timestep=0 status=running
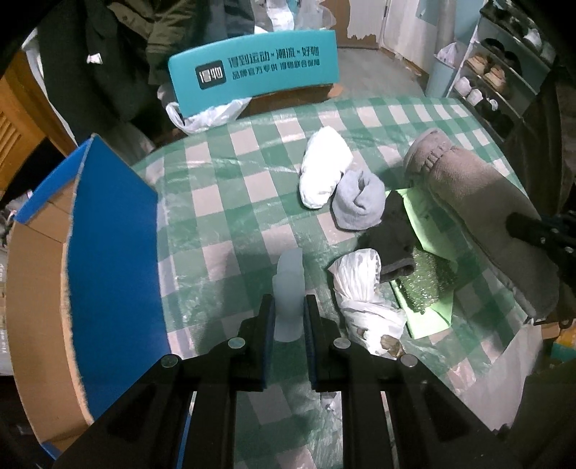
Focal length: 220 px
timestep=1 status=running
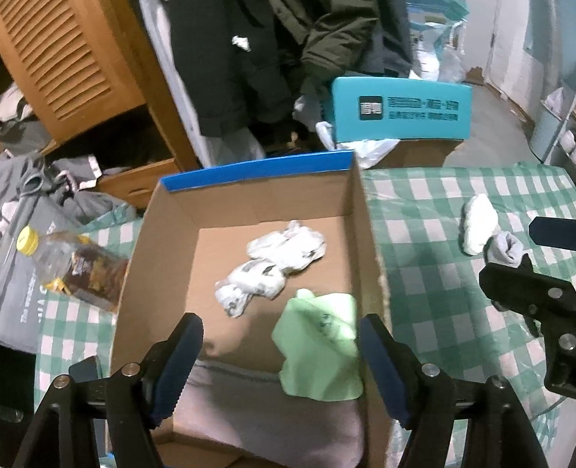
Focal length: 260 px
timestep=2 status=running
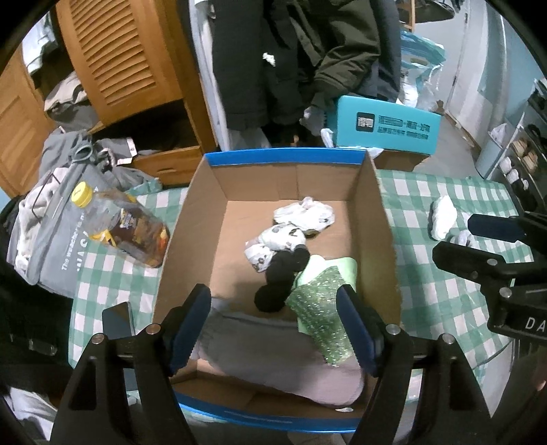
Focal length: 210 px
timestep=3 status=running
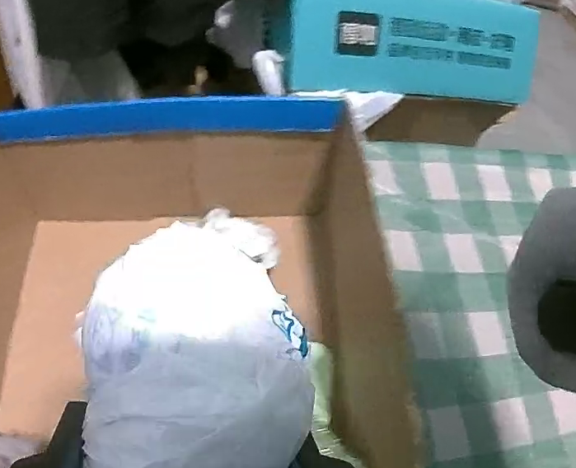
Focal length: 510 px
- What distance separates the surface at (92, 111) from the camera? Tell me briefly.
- I'd say 272 millimetres.
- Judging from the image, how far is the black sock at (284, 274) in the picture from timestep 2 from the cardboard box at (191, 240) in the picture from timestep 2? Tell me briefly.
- Approximately 123 millimetres.
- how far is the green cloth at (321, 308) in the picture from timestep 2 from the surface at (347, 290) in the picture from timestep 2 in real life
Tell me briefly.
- roughly 130 millimetres
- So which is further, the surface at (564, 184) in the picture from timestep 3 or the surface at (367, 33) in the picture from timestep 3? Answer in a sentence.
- The surface at (367, 33) in the picture from timestep 3 sits farther back.
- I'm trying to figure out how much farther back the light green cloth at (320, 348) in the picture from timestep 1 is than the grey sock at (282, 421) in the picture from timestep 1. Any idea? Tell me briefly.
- Something like 44 millimetres.
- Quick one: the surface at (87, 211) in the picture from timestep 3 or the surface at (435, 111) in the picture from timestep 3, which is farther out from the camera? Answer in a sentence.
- I'd go with the surface at (435, 111) in the picture from timestep 3.
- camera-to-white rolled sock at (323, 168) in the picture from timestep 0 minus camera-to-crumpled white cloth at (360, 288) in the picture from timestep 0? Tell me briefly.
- By about 42 millimetres.
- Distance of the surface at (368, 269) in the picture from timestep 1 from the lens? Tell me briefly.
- Close to 219 millimetres.
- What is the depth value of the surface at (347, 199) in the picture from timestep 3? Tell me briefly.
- It's roughly 290 millimetres from the lens.
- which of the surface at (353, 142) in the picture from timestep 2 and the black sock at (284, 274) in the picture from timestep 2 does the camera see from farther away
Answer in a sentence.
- The surface at (353, 142) in the picture from timestep 2 is further.
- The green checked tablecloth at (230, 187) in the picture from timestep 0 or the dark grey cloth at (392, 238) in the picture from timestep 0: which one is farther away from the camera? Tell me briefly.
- The green checked tablecloth is further away.
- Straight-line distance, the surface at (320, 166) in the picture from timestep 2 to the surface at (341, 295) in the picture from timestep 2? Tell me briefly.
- 205 millimetres or so.
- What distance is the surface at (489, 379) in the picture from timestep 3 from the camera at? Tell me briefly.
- Looks like 329 millimetres.
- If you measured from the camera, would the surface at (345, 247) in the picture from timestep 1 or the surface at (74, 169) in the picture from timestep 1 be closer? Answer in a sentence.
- The surface at (345, 247) in the picture from timestep 1 is nearer the lens.
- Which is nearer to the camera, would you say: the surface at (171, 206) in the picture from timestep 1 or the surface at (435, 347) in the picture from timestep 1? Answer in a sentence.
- It looks like the surface at (435, 347) in the picture from timestep 1 is nearer.
